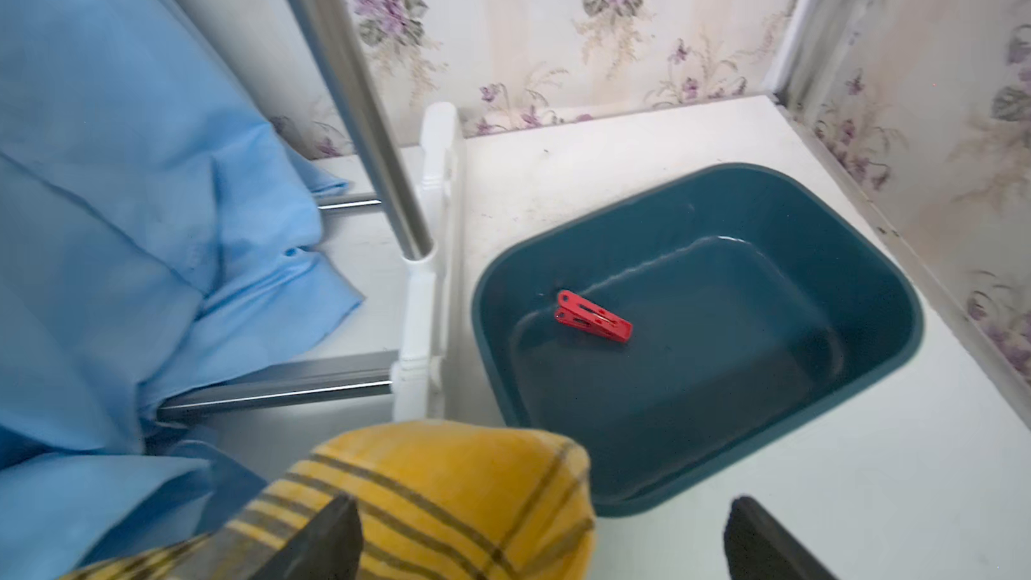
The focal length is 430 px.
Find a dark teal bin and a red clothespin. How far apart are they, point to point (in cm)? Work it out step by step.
Dark teal bin: at (776, 315), depth ~ 31.4 cm
Red clothespin: at (577, 313), depth ~ 30.1 cm
Gap in the image plane ~ 14.7 cm
Depth gap = 31.4 - 30.1 = 1.3 cm
Total distance = sqrt(gap in the image plane**2 + depth gap**2) = sqrt(14.7**2 + 1.3**2) = 14.8 cm
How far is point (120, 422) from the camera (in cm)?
23.0
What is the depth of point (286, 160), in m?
0.375
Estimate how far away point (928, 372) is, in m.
0.288
